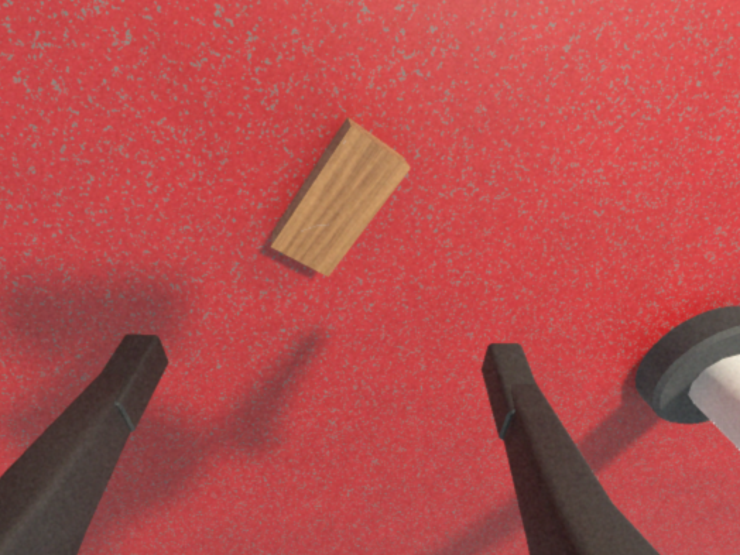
<question>I want the depth gap: how far behind the point at 530,52 is the point at 703,487?
(a) 98.4 cm
(b) 22.3 cm
(c) 46.9 cm</question>
<answer>(b)</answer>
<question>Estimate the camera's range to the block at 339,198.
(a) 17.4 cm
(b) 8.5 cm</question>
<answer>(a)</answer>
<question>Looking at this photo, what's the depth of the point at 506,521?
(a) 37.4 cm
(b) 25.4 cm</question>
<answer>(a)</answer>
